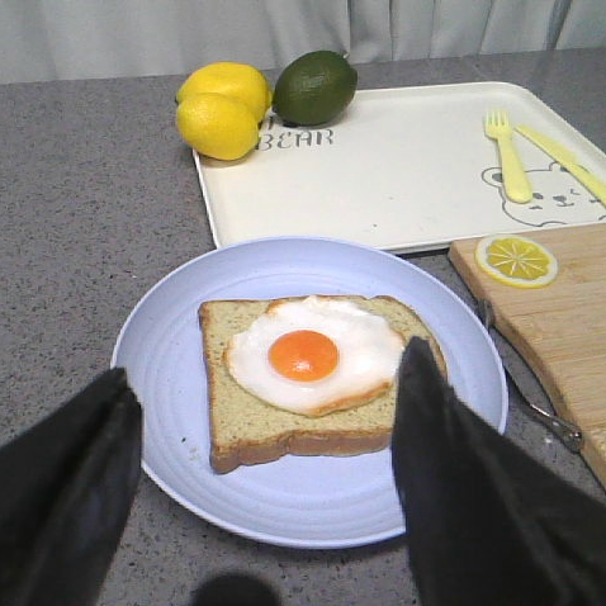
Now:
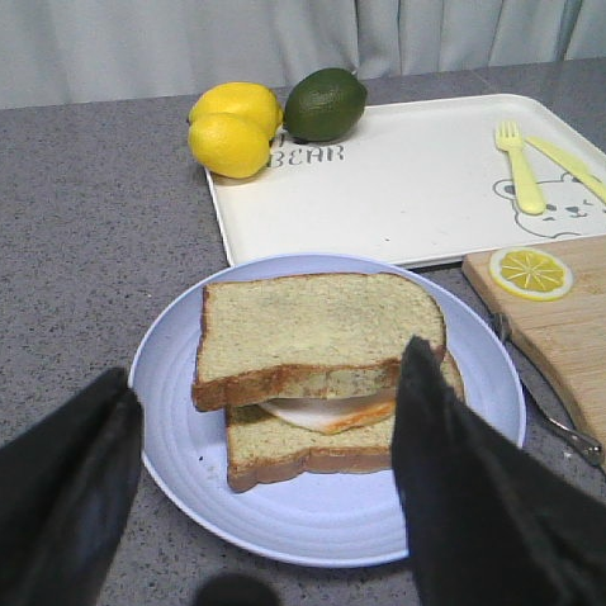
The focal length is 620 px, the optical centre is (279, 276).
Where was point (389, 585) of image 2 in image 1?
[369, 566]
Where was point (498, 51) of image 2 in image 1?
[490, 39]
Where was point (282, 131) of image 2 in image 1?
[271, 113]
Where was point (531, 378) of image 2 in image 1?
[514, 364]
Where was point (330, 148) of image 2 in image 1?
[319, 132]
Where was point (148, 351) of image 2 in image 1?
[132, 332]
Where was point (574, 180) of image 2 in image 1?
[562, 170]
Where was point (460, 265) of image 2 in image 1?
[447, 252]
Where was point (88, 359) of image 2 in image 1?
[70, 339]
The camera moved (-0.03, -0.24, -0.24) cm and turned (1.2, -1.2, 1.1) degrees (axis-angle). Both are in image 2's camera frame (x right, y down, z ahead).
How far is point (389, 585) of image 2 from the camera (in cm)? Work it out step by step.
Match in image 1: (369, 566)
Lens distortion: small
Without the rotation = (369, 566) rotated by (-1.2, 1.2, -1.1) degrees = (389, 581)
Parallax in y = 581 - 585 = -4 px, too small to triangulate
Depth by eye ≈ 30.1 cm
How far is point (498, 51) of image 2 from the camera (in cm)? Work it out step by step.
Match in image 1: (490, 39)
Lens distortion: small
Without the rotation = (490, 39) rotated by (-1.2, 1.2, -1.1) degrees = (498, 48)
Parallax in y = 48 - 51 = -3 px, too small to triangulate
Depth by eye ≈ 79.5 cm
